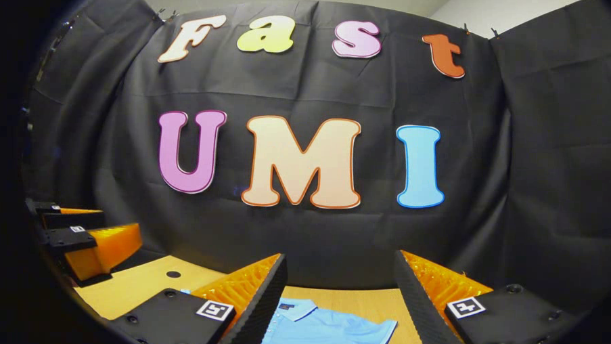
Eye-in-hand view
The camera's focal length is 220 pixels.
From the lens, the surface at <235, 256> is about 65.7 centimetres away.
The 3D distance between the surface at <273, 36> and the surface at <481, 34> comes to 147.6 centimetres.
The surface at <481, 34> appears at a camera distance of 83.4 centimetres.
From the lens, the surface at <225, 137> is about 65.0 centimetres away.
The photo places the surface at <273, 36> at a depth of 66.1 centimetres.
